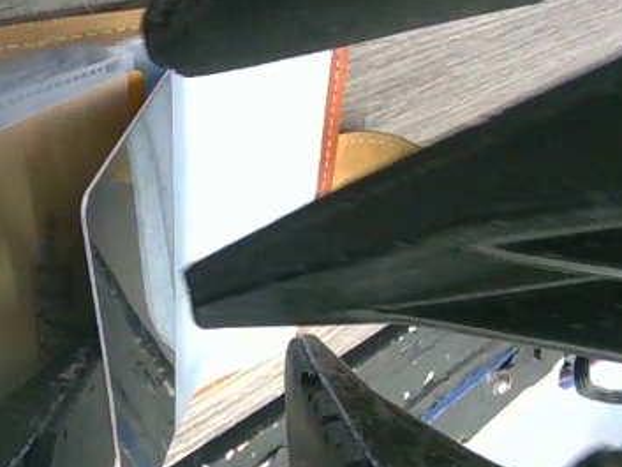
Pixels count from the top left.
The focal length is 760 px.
Operator: camera to the spot at pixel 374,459 distance pls
Robot: 81 millimeters
Operator: Could you estimate how far the spot at pixel 170,252 is from the camera?
Robot: 146 millimeters
Operator: What depth does the camera see the spot at pixel 108,423 at?
Robot: 129 millimeters
Operator: Which is at less depth: the spot at pixel 571,277 or the spot at pixel 104,27?
Robot: The spot at pixel 571,277
